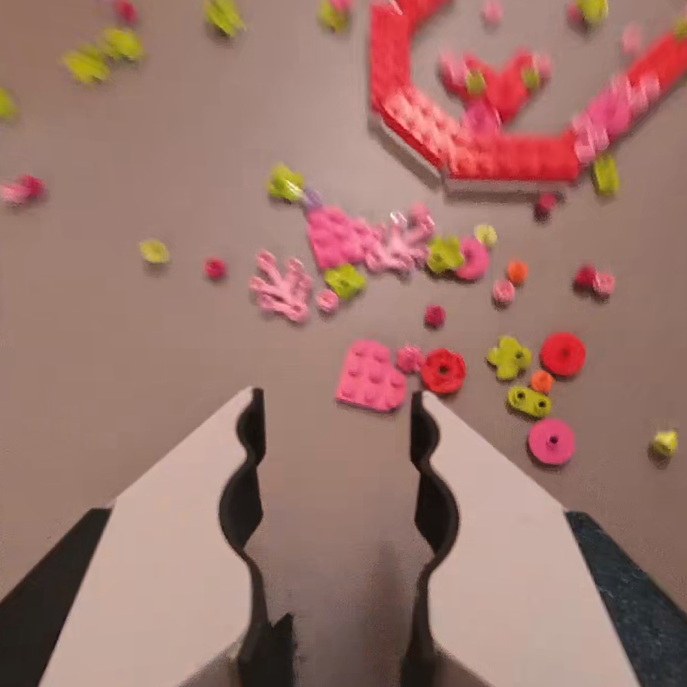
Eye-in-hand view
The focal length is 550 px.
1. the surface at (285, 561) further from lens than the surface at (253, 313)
no
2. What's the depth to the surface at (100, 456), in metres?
0.190 metres
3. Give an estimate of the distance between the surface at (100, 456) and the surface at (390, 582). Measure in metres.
0.110 metres
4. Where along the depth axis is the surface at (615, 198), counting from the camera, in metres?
0.236 metres
